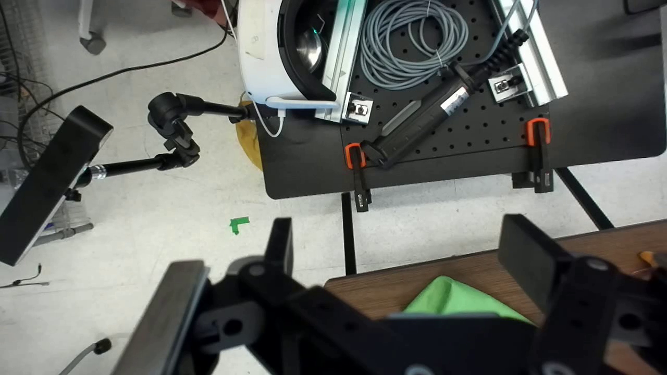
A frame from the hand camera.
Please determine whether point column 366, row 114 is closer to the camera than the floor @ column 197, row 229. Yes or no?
Yes.
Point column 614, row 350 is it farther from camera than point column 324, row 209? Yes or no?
No.
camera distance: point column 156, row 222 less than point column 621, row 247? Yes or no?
No.
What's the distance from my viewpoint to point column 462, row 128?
591 millimeters.
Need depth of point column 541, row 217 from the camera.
1302 millimeters.
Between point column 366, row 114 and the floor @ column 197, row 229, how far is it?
1071 millimeters.
